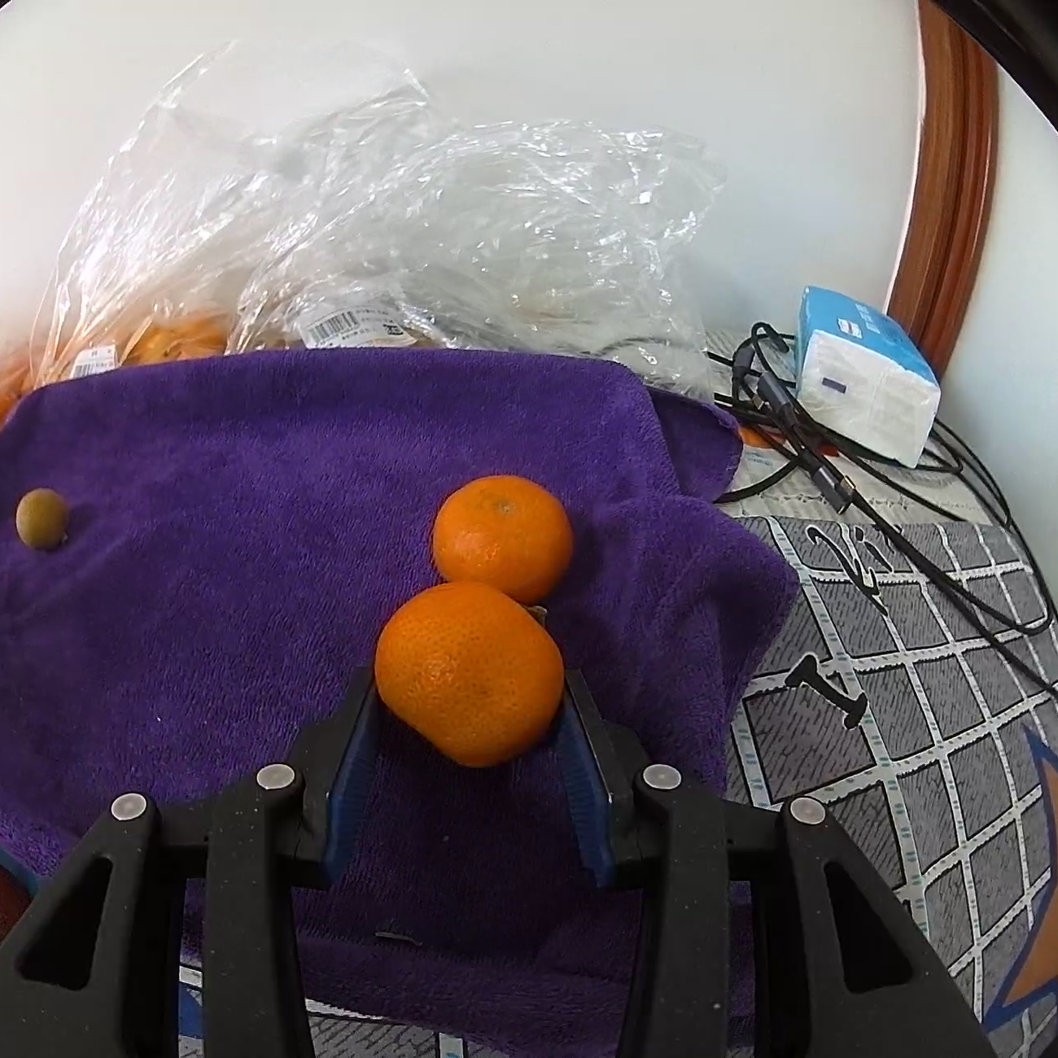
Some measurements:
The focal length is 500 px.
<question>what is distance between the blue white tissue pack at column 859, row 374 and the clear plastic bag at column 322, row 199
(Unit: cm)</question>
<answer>~31.9 cm</answer>
